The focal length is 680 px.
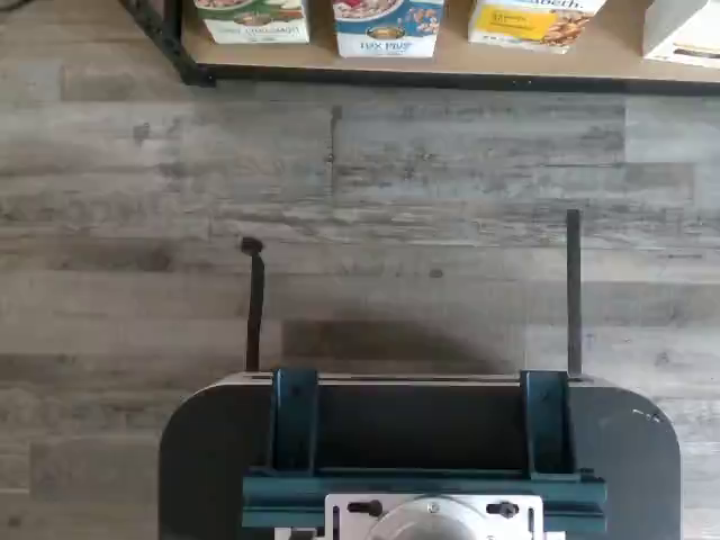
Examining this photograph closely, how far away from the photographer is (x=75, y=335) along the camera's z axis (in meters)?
0.998

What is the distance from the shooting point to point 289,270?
3.247ft

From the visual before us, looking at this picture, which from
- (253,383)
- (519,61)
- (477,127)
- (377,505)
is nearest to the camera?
(377,505)

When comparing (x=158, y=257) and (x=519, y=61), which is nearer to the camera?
(x=519, y=61)

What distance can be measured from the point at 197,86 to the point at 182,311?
1.080 ft

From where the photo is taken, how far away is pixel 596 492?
0.598 m

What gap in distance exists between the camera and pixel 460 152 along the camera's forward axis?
38.77 inches

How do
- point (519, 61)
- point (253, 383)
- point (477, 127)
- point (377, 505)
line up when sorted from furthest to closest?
1. point (477, 127)
2. point (519, 61)
3. point (253, 383)
4. point (377, 505)

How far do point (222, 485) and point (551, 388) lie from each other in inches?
13.03

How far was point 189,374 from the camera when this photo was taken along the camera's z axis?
0.994m

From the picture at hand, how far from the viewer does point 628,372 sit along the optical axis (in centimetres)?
97.7

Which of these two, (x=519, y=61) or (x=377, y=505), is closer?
(x=377, y=505)

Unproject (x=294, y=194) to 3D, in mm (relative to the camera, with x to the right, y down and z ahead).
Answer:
(-110, -129, 989)

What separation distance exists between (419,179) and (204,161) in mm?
315

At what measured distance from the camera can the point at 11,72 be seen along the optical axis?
3.305 feet

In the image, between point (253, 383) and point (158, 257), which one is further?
point (158, 257)

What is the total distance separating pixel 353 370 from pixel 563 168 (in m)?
0.421

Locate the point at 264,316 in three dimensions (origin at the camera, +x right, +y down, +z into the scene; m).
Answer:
(-0.153, 0.050, 0.991)

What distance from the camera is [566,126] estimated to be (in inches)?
38.70

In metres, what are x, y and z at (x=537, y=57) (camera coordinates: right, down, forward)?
(0.223, -0.298, 0.907)

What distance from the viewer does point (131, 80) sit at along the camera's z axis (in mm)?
1001

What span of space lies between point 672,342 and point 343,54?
61.0 cm

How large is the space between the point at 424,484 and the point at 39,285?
69.2 centimetres
